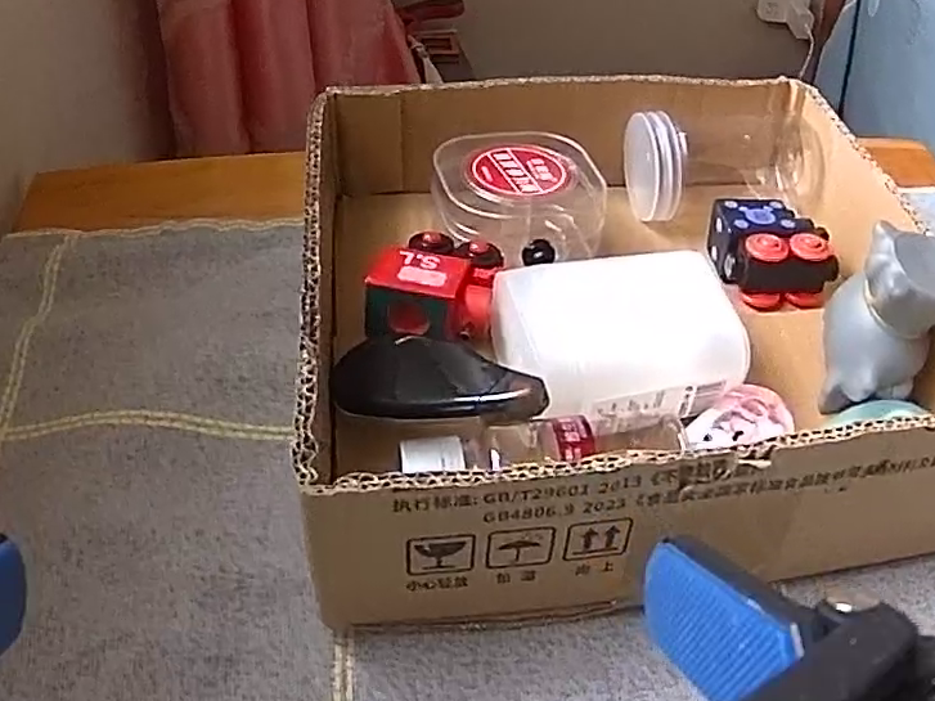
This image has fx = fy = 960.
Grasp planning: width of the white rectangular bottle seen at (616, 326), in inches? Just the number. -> 3.5
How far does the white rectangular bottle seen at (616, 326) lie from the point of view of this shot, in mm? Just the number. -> 313
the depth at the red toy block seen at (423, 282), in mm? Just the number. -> 368
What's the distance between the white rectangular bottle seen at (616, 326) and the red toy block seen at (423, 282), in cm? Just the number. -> 8.3
